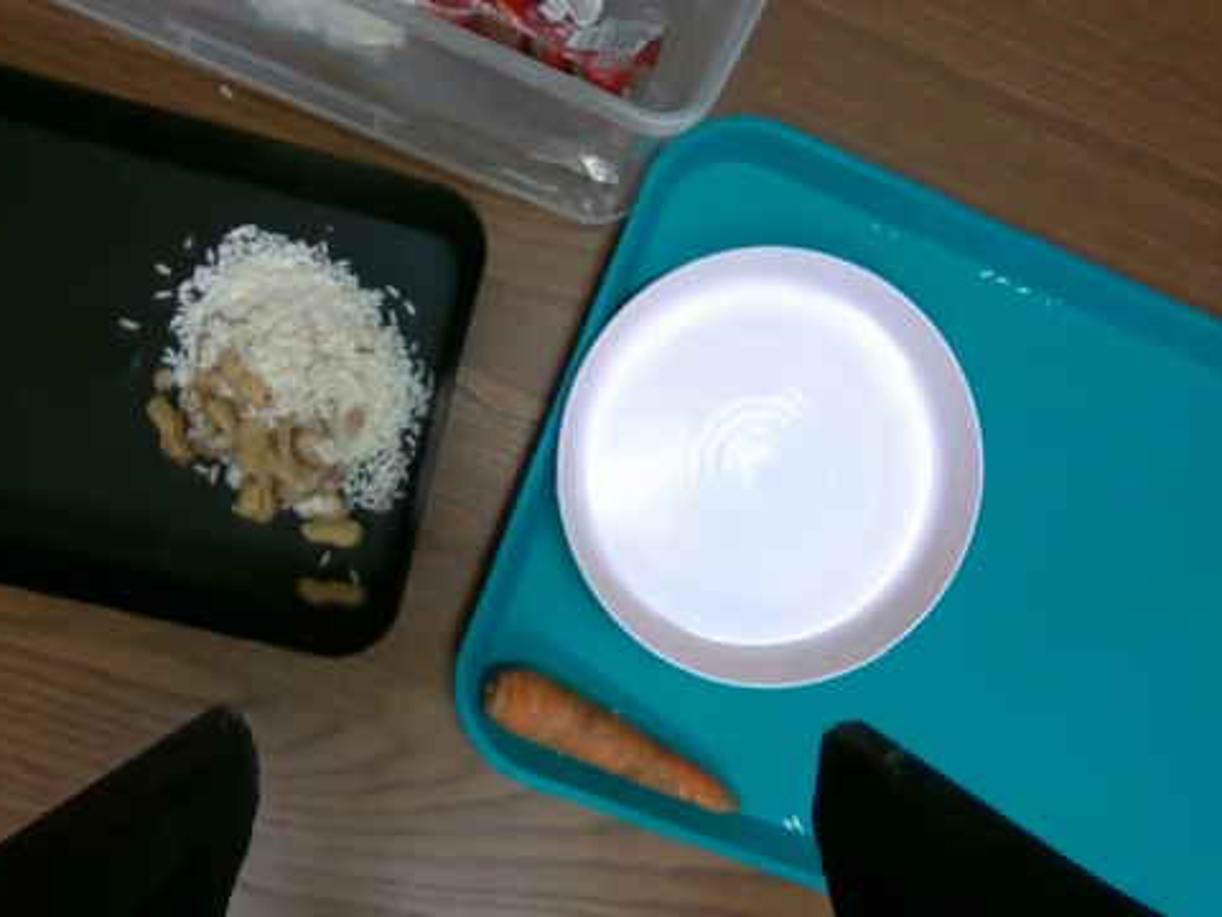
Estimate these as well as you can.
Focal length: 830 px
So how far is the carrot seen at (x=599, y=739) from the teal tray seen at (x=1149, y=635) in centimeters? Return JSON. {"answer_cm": 27.4}
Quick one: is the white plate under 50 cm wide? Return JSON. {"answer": true}
